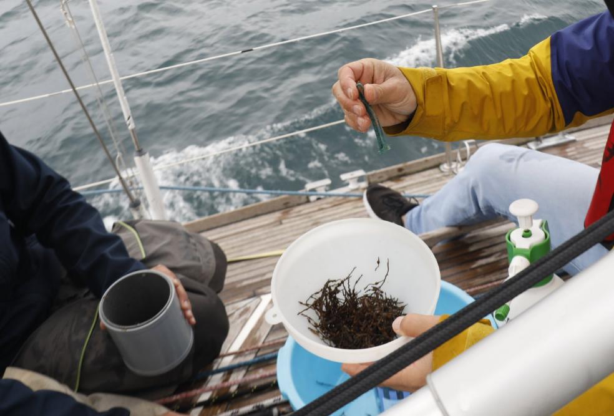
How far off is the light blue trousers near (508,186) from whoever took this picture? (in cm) About 168.8 cm
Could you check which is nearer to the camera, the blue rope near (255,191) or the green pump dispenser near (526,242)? The green pump dispenser
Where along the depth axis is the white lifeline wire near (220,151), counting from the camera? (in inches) About 105.2 in
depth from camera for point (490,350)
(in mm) About 790 mm
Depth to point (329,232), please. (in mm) About 1346 mm
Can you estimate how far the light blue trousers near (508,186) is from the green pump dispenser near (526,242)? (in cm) About 47.1 cm
